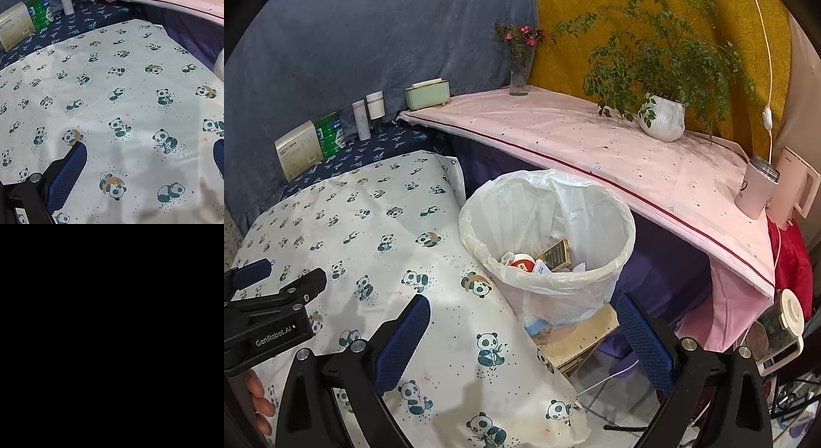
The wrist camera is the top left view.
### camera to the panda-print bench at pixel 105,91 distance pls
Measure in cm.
About 31.0 cm.

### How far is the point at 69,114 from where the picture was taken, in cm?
Around 29.5 cm.

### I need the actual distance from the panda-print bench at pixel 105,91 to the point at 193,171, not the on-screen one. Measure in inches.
The distance is about 8.0 in.

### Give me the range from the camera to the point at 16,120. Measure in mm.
Roughly 326 mm.

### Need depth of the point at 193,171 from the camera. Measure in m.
Estimated at 0.180 m.

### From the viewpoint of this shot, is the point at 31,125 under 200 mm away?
No

